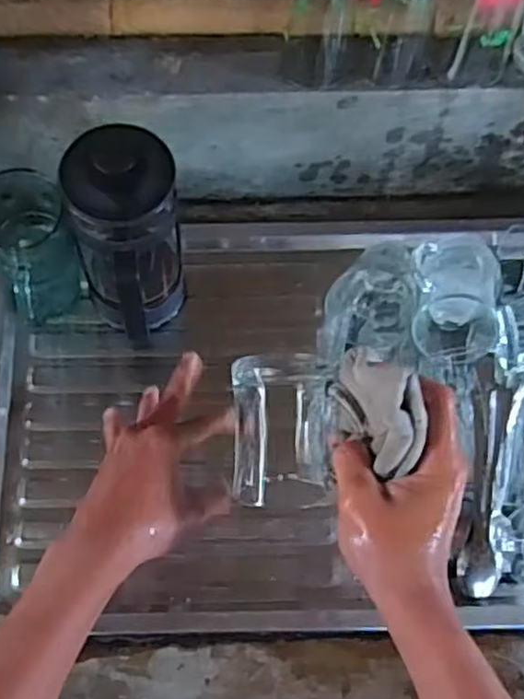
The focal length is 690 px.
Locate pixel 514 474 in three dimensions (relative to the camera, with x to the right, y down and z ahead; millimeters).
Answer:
(217, 112, 597)

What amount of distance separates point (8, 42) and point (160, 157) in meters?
0.245

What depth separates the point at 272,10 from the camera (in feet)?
2.187

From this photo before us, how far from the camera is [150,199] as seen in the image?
1.741 ft

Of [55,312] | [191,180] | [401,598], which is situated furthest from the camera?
[191,180]

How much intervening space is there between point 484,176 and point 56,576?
1.891 feet

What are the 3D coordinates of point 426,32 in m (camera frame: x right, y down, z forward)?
(0.133, -0.252, 0.639)

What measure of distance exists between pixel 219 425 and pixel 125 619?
0.194 meters

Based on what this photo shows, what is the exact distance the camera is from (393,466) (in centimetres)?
39.9

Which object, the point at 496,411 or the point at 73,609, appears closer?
the point at 73,609

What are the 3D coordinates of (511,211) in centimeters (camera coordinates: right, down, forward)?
(25.7, -13.5, 77.4)

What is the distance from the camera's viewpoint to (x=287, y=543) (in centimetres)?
57.1

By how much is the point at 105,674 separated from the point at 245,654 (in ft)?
0.382

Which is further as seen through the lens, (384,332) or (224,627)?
(384,332)

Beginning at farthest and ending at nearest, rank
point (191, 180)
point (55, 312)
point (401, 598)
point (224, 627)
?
point (191, 180) → point (55, 312) → point (224, 627) → point (401, 598)

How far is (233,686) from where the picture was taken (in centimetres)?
52.0

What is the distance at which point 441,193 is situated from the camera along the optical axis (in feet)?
2.517

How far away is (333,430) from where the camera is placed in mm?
446

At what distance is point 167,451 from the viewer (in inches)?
17.59

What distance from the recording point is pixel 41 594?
1.256ft

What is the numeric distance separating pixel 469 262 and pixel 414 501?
0.345 metres

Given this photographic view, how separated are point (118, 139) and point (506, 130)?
365mm

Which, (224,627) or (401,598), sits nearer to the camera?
(401,598)
